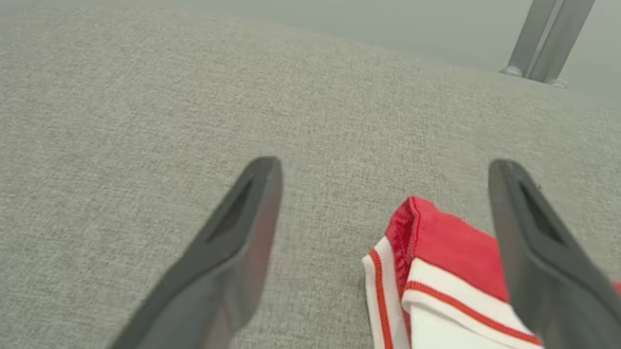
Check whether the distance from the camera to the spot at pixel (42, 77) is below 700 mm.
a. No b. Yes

b

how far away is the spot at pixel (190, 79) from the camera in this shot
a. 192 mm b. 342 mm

b

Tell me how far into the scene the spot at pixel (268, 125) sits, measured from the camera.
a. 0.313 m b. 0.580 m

a

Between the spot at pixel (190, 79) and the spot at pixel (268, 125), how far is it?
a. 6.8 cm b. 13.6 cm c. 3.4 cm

a

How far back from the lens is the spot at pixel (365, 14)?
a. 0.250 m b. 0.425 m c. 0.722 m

c

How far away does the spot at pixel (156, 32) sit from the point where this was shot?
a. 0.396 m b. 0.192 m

a

